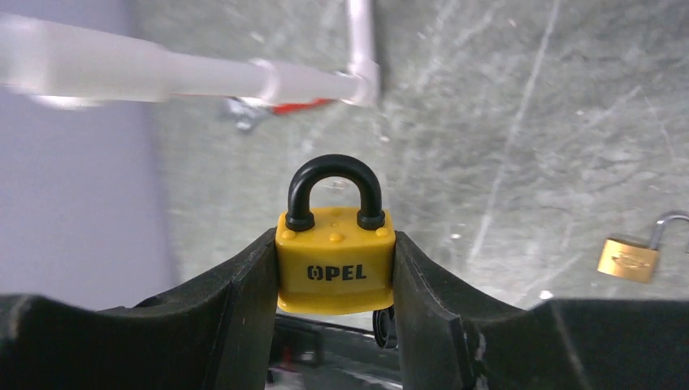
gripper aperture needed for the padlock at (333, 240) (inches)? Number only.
1.7
